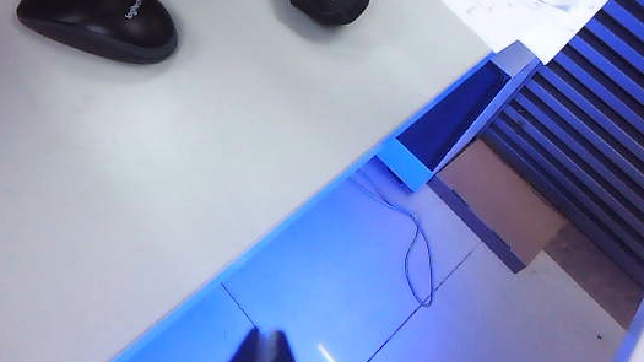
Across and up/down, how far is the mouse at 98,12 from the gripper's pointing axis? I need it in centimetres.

left by 14.7 centimetres, down by 4.5 centimetres

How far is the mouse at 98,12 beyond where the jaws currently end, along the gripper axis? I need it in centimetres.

30.5 centimetres

